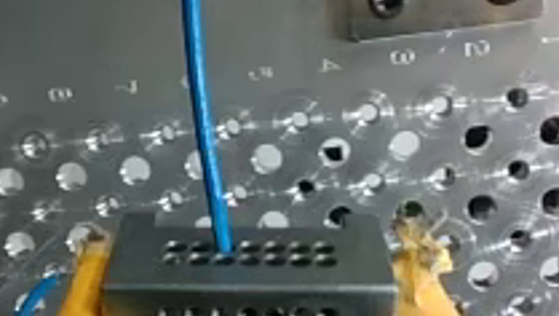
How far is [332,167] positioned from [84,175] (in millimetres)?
75

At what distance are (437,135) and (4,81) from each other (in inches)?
5.02

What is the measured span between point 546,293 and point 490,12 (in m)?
0.084

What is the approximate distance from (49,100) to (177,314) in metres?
0.138

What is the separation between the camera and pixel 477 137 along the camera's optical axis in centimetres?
23.4

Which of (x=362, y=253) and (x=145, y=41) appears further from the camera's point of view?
(x=145, y=41)

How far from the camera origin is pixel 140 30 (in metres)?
0.234

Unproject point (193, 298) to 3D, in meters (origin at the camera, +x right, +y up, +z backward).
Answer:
(-0.013, -0.021, -0.116)

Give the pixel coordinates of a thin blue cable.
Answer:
(199, 54)

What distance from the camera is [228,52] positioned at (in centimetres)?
23.3

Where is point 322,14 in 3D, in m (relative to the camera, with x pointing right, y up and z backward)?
(0.012, 0.039, -0.229)

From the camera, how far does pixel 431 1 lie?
22.2 centimetres

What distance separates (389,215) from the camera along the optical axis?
23.7 centimetres

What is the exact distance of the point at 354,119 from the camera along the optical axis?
0.233 meters

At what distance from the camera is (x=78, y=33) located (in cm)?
23.6

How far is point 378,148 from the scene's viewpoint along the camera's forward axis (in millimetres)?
234

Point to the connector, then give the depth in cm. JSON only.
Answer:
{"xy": [244, 282], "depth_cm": 11.7}
